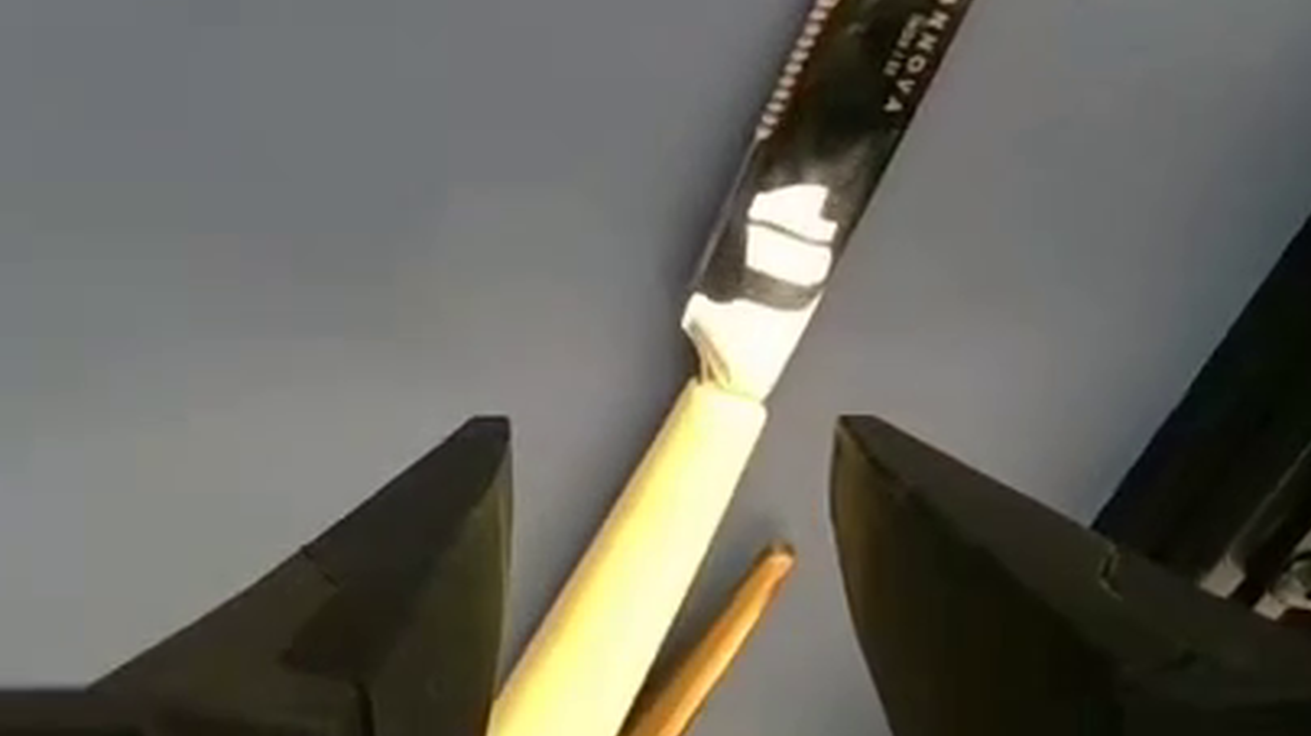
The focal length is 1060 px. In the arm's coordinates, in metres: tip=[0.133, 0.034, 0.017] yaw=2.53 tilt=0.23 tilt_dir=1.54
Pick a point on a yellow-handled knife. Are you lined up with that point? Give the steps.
Yellow-handled knife: at (816, 251)
Where the gripper would land: (647, 303)
Gap right in the image ≈ 0.021 m
Gap up in the image ≈ 0.006 m
Image right, in the arm's axes = (cos(yaw), sin(yaw)) = (cos(2.53), sin(2.53)) = (-0.819, 0.574)
Image up, in the arm's axes = (-sin(yaw), cos(yaw)) = (-0.574, -0.819)
Move = gap right * image right + gap up * image up = 0.021 * (-0.819, 0.574) + 0.006 * (-0.574, -0.819) = (-0.021, 0.007) m
Goal = tip + move = (0.133, 0.034) + (-0.021, 0.007) = (0.112, 0.041) m
Distance to move = sqrt((-0.021)^2 + 0.007^2) = 0.022 m
Lined up (within 0.02 m)? 0.022 >= 0.02, so no
